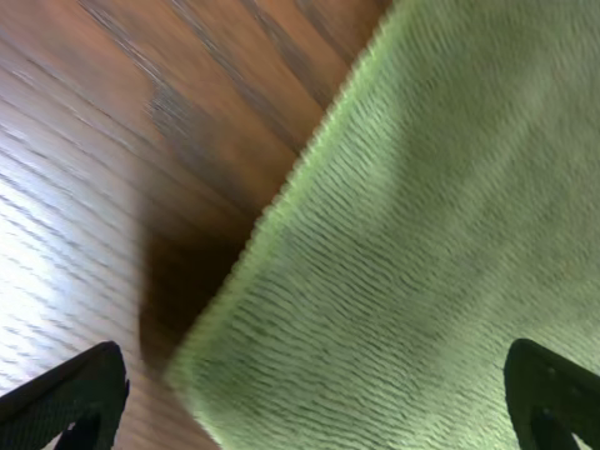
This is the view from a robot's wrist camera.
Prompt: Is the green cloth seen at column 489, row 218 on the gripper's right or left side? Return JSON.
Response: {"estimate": "right"}

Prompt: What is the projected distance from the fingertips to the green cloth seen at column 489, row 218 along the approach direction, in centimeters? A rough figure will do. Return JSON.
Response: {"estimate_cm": 4}

